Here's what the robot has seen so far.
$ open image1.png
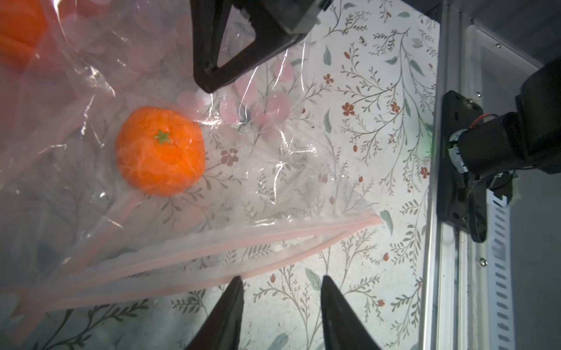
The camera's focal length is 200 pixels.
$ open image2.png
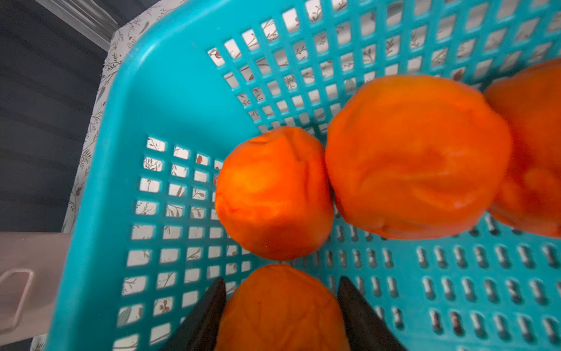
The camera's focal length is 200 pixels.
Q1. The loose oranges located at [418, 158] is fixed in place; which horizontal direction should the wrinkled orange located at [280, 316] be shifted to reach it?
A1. right

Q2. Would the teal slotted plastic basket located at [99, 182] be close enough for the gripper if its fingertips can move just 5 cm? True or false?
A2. false

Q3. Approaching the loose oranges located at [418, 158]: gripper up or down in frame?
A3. up

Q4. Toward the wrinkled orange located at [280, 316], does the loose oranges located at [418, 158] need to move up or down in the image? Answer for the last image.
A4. down

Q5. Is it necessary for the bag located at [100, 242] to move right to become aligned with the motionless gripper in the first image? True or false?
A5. true

